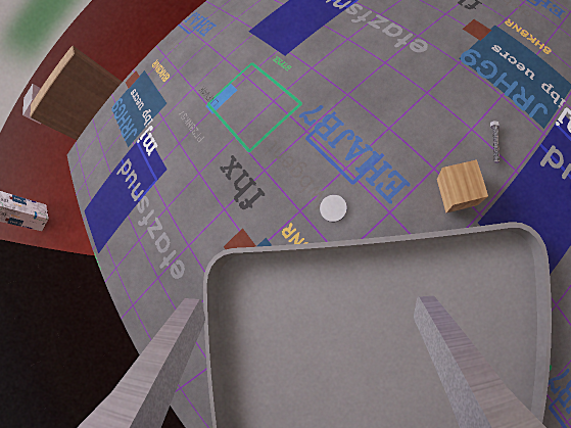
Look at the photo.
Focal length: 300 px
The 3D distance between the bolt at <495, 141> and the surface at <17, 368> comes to 674 millimetres.
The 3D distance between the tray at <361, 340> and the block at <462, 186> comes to 136 millimetres.
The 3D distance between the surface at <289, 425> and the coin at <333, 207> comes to 191 millimetres.
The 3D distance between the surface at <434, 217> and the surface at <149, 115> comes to 345 millimetres.
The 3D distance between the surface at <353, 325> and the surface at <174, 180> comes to 229 millimetres.
